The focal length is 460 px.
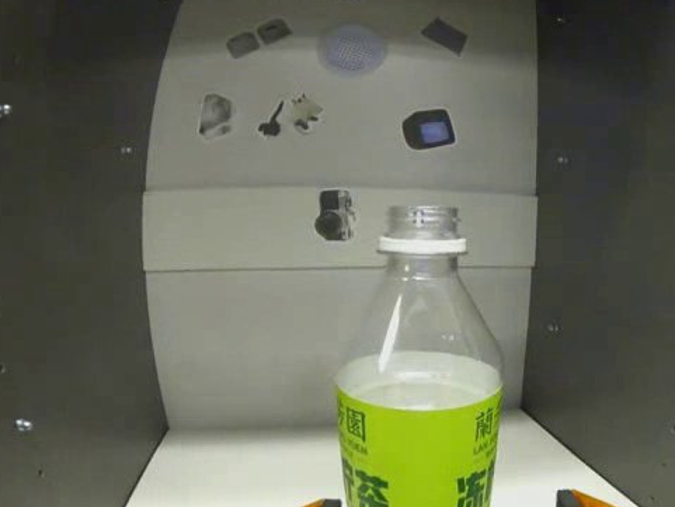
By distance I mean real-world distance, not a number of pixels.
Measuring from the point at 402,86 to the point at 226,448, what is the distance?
397mm

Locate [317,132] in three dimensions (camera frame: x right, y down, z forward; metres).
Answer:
(-0.021, -0.122, 0.390)

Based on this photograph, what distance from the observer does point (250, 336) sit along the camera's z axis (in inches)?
15.29

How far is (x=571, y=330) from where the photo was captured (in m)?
0.31

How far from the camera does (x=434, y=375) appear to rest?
0.14 metres

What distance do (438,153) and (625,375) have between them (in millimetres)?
268

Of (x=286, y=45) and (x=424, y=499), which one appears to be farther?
(x=286, y=45)

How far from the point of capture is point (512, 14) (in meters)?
0.38

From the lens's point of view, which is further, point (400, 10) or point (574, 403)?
point (400, 10)

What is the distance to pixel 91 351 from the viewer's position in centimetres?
26.1

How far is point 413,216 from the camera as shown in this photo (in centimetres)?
16.0

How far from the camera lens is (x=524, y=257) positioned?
385 mm

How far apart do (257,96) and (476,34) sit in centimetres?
22.1

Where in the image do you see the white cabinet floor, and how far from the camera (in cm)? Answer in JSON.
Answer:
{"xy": [226, 492], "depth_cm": 28.0}

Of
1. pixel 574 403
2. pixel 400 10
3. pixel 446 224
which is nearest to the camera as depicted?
pixel 446 224

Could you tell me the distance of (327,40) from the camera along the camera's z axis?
0.38 meters

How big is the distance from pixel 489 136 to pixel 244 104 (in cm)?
22.8

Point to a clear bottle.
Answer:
[418,450]

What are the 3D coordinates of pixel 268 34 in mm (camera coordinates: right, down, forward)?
(-77, -234, 379)
